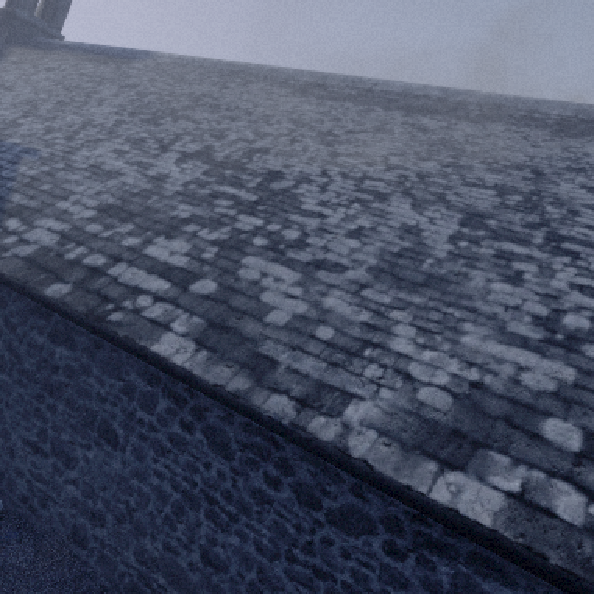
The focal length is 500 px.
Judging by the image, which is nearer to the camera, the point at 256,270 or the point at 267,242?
the point at 256,270

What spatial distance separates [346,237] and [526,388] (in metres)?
3.39

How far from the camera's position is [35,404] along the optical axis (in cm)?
727

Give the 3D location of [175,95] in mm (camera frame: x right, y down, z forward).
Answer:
(-3117, -5314, 13236)

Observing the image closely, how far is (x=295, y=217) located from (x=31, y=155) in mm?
6496

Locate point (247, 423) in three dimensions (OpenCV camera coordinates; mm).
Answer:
(-464, 1250, 5373)

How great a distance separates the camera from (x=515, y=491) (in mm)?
3937

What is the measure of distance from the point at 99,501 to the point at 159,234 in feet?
11.6

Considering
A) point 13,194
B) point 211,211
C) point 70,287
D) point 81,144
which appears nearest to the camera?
point 70,287

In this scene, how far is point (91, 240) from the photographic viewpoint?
26.2 feet

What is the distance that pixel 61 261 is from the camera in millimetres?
7674

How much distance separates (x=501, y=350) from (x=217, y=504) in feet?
10.8

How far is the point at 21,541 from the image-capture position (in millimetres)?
6463

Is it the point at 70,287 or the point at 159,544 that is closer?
the point at 159,544

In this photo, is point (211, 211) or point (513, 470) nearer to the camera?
point (513, 470)

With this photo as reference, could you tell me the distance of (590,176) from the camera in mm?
7552

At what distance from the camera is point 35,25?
67.8ft

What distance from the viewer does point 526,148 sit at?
28.6ft

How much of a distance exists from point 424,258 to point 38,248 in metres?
5.69

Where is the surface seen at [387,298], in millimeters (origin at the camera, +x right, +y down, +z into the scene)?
(1113, 2, 5979)

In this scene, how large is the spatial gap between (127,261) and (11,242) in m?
2.16

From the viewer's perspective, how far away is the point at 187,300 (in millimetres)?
6520

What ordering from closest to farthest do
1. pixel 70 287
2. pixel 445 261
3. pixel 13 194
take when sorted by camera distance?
pixel 445 261 → pixel 70 287 → pixel 13 194
